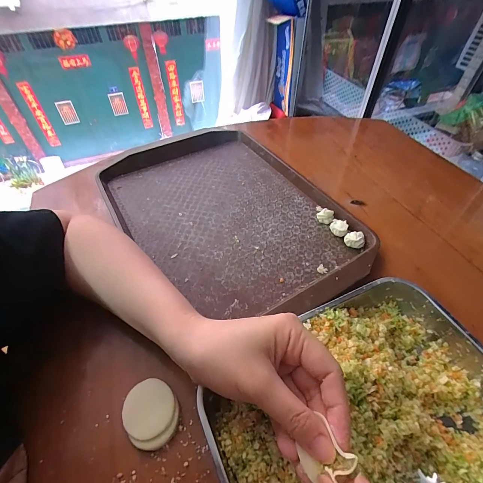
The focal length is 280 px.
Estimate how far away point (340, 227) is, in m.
0.387
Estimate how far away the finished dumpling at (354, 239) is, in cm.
38.1
